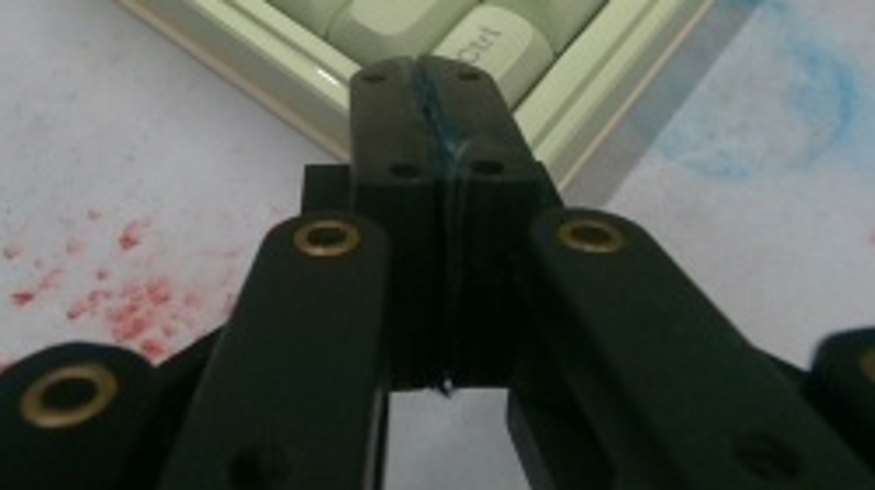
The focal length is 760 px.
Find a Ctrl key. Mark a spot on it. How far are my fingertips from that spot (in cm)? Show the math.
Where the fingertips would meet: pixel (408, 139), depth ≈ 10.8 cm
Ctrl key: pixel (491, 47), depth ≈ 13.3 cm
Ahead = object depth − fingertip depth = 13.3 − 10.8 = 2.5 cm
Right of the fingertips ≈ 1.6 cm
Down from the fingertips ≈ -1.7 cm
Distance = √(ahead² + right² + down²) = √(2.5² + 1.6² + (-1.7)²) = 3.4 cm
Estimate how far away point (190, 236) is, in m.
0.16
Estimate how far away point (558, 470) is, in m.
0.08
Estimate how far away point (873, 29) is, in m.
0.16
